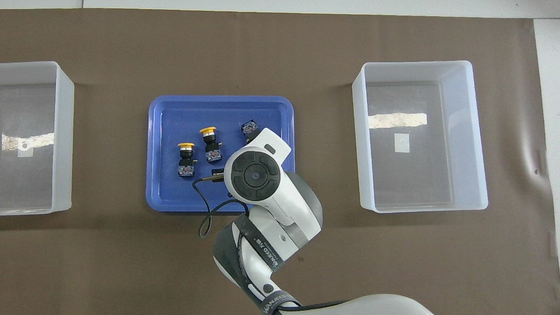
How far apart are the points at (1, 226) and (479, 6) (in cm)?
128.0
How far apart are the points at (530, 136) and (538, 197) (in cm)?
14.6
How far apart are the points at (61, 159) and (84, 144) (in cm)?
8.9
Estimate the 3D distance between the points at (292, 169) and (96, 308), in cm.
53.8
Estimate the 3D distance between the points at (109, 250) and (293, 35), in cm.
68.3
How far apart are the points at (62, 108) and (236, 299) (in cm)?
57.5
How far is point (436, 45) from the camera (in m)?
0.925
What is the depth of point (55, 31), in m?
0.924
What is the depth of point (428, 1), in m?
0.940
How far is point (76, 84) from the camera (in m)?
0.887
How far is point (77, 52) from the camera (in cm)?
91.1
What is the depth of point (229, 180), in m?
0.526
